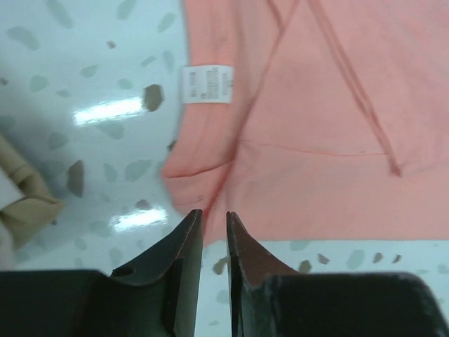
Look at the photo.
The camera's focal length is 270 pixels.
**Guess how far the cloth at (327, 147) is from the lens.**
It's about 21.6 centimeters away.

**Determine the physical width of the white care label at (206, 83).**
Looks like 3.5 centimeters.

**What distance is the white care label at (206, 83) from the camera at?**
Depth: 19.2 centimeters.

